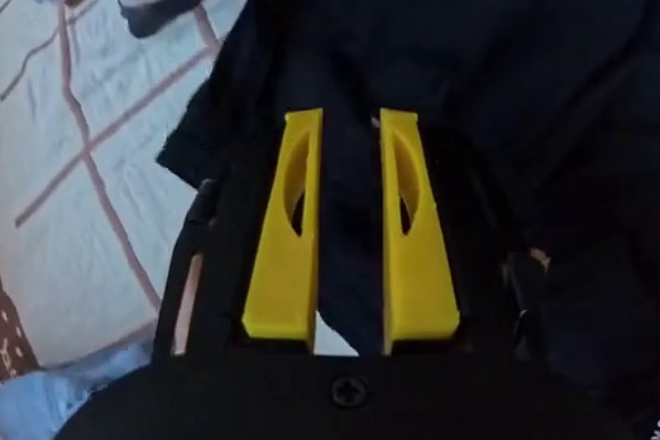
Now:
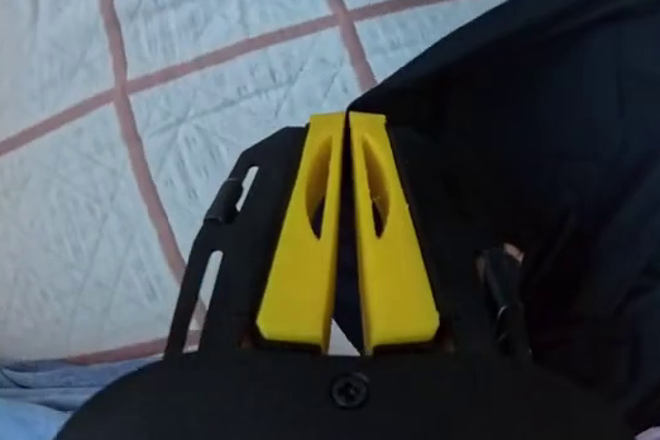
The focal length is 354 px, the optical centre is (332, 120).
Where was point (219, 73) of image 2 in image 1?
[139, 119]
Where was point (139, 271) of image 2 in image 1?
[118, 276]
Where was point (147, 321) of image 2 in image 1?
[127, 316]
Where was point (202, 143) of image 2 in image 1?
[137, 174]
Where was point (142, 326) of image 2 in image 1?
[125, 320]
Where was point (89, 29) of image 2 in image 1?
[63, 113]
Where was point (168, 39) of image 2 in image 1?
[109, 104]
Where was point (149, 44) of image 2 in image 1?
[99, 111]
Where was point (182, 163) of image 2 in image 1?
[129, 192]
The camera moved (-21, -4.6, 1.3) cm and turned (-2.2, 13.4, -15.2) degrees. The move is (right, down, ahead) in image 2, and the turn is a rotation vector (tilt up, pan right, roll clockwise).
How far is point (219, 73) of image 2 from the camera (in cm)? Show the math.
Same point in image 1: (139, 119)
Lens distortion: too large to triangulate
Depth ≈ 32.3 cm
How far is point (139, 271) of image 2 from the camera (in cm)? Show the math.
Same point in image 1: (118, 276)
Lens distortion: too large to triangulate
Depth ≈ 28.7 cm
